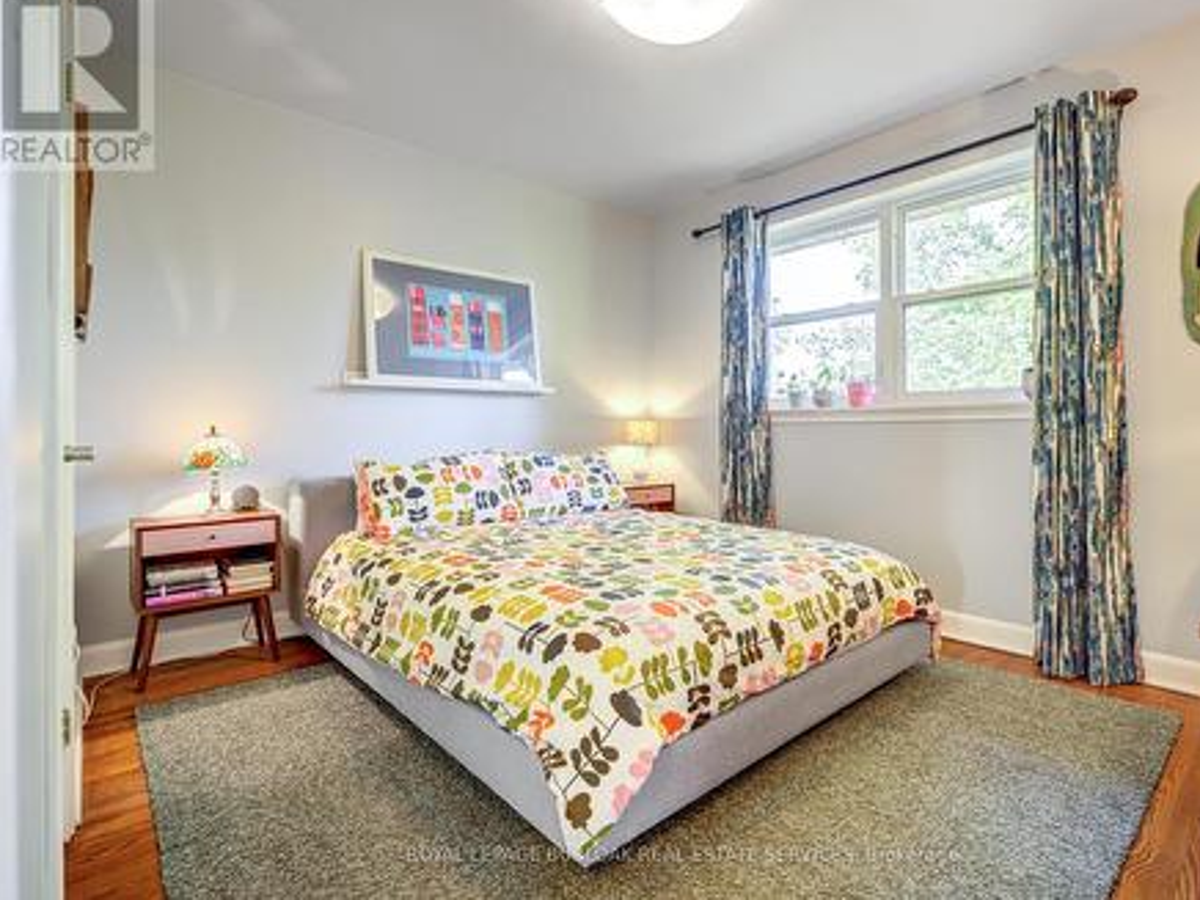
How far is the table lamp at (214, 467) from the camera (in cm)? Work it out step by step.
Edges: (235, 441), (206, 511)
Actual span ≈ 31.3 cm
Apparent span = √((235 - 206)² + (511 - 441)²) = 76 px
Focal length ≈ 610 px
Depth = focal length × actual span / apparent span = 610 × 31.3 / 76 = 251.2 cm
